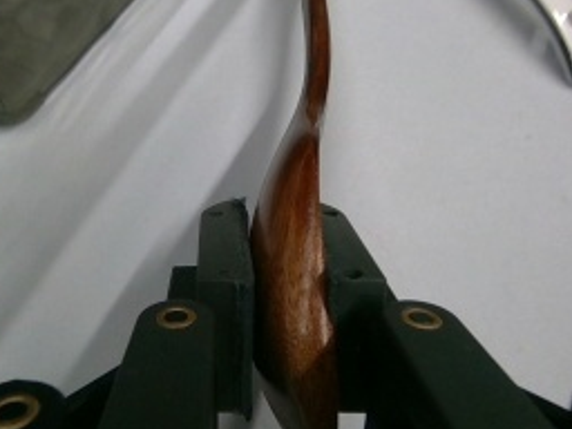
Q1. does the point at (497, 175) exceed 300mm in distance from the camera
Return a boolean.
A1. False

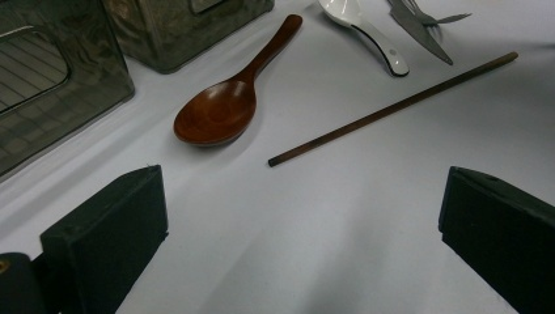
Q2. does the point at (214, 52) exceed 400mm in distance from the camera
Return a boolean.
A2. False

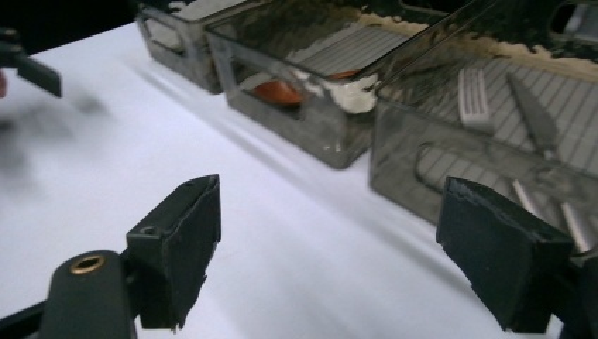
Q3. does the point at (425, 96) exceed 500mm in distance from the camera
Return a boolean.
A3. False

